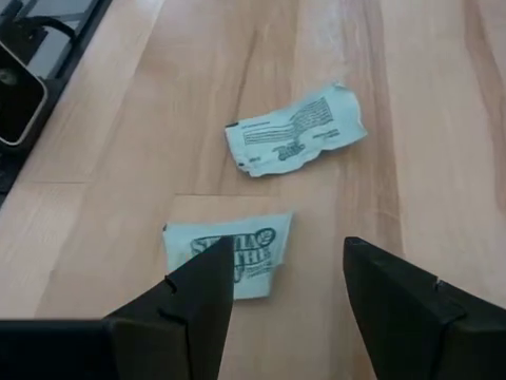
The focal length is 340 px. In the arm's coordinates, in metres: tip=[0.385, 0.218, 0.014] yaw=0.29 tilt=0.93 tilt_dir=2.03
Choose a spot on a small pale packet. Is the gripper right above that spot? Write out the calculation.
Small pale packet: at (277, 140)
Where the gripper would land: (293, 269)
Gap right in the picture ≈ -0.003 m
Gap up in the picture ≈ 0.058 m
Picture right, in the arm's axes = (cos(yaw), sin(yaw)) = (cos(0.29), sin(0.29)) = (0.958, 0.286)
Picture up, in the arm's axes = (-sin(yaw), cos(yaw)) = (-0.286, 0.958)
Move = gap right · picture right + gap up · picture up = -0.003 · (0.958, 0.286) + 0.058 · (-0.286, 0.958) = (-0.019, 0.055) m
New position = tip + move = (0.385, 0.218) + (-0.019, 0.055) = (0.366, 0.273) m
Distance to move = √((-0.019)² + 0.055²) = 0.058 m
Lined up (within 0.02 m)? 0.058 ≥ 0.02, so no
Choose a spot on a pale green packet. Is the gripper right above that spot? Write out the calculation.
Pale green packet: at (258, 232)
Where the gripper would land: (293, 269)
Gap right in the picture ≈ -0.012 m
Gap up in the picture ≈ 0.015 m
Picture right, in the arm's axes = (cos(yaw), sin(yaw)) = (cos(0.29), sin(0.29)) = (0.958, 0.286)
Picture up, in the arm's axes = (-sin(yaw), cos(yaw)) = (-0.286, 0.958)
Move = gap right · picture right + gap up · picture up = -0.012 · (0.958, 0.286) + 0.015 · (-0.286, 0.958) = (-0.016, 0.011) m
New position = tip + move = (0.385, 0.218) + (-0.016, 0.011) = (0.369, 0.229) m
Distance to move = √((-0.016)² + 0.011²) = 0.019 m
Lined up (within 0.02 m)? 0.019 < 0.02, so yes
